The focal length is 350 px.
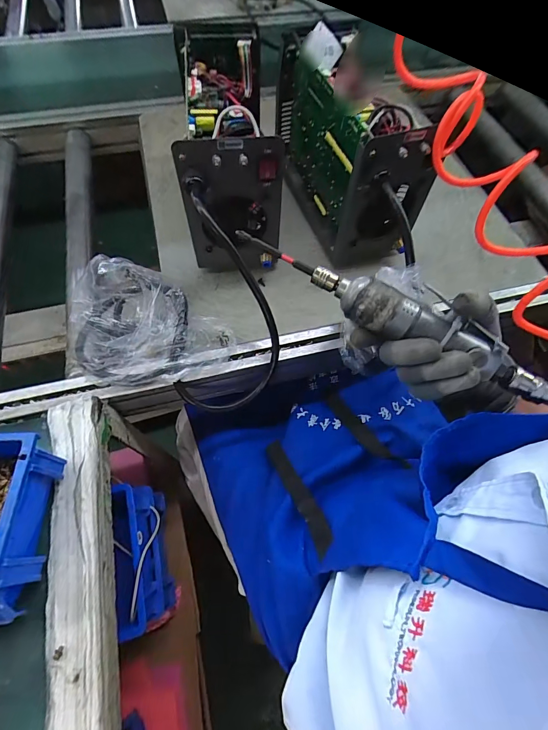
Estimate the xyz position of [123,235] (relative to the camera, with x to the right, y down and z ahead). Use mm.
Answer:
(-646, -558, 1520)

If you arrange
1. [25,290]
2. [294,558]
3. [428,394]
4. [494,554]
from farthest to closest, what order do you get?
[25,290]
[294,558]
[428,394]
[494,554]

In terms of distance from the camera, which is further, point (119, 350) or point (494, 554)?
point (119, 350)

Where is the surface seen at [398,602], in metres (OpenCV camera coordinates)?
(0.074, 0.142, 0.211)

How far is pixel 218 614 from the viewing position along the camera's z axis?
94.3 cm

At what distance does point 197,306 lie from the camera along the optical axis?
525 mm

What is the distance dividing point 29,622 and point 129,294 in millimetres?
384

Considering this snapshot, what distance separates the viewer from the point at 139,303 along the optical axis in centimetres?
51.0

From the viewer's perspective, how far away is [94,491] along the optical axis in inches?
15.31

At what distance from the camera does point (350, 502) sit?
16.12 inches

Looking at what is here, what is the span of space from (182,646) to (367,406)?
1.733ft

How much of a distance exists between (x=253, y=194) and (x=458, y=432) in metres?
0.359

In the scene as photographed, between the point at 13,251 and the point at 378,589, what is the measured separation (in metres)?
1.619

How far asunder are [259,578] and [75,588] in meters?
0.208

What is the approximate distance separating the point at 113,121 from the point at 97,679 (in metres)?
0.958

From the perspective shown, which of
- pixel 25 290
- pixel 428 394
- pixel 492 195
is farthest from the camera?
pixel 25 290

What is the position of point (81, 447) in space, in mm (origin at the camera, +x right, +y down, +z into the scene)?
(-223, 96, 409)

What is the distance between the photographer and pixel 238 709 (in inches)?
34.05

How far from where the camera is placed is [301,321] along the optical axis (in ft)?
1.711

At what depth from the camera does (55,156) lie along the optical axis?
2.605 ft

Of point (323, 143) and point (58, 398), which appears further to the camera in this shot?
point (323, 143)

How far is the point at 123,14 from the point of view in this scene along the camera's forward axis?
116.3 centimetres

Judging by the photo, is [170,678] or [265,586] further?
[170,678]
